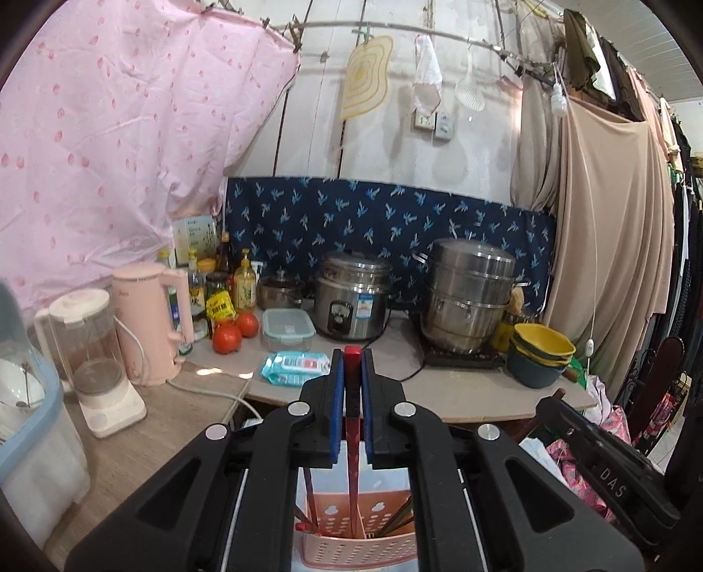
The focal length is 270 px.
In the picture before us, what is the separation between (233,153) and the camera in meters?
0.906

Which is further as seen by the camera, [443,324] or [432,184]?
[432,184]

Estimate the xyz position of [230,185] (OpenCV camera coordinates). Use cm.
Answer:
(-51.5, -42.4, 100.6)

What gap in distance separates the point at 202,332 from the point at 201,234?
0.422 meters

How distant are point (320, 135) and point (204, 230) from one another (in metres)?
0.627

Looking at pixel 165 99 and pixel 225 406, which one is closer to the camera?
pixel 225 406

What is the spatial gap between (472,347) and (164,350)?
816 millimetres

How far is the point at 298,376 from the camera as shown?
59.4 centimetres

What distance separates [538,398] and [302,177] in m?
1.128

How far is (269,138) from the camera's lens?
1.042 meters

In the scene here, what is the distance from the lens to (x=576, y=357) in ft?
3.275

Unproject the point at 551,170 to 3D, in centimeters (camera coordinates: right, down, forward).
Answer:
(87.5, -50.6, 86.7)

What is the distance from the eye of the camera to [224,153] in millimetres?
830

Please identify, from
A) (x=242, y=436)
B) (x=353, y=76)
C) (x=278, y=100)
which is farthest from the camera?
(x=278, y=100)

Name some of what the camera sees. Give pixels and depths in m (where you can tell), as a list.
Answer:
- rice cooker (354,299): 0.799 m
- pink perforated utensil holder (360,550)
- dish box (27,418)
- red chopstick (352,440)
- counter (440,387): 0.661 m

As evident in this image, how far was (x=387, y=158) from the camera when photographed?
1056mm

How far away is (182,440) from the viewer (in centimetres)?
33.9

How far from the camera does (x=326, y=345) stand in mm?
806
